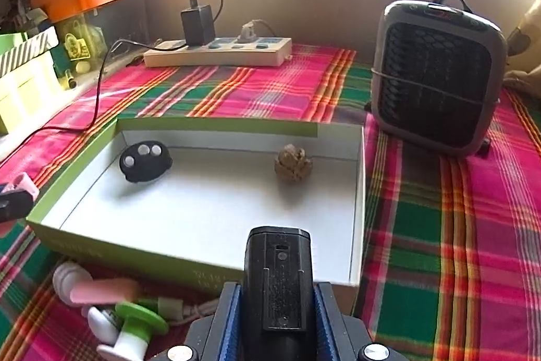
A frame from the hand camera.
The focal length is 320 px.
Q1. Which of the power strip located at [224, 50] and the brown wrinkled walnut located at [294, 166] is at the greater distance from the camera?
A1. the power strip

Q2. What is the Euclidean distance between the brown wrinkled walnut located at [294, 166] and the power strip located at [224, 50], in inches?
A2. about 12.2 inches

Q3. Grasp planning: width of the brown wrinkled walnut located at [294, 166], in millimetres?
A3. about 27 millimetres

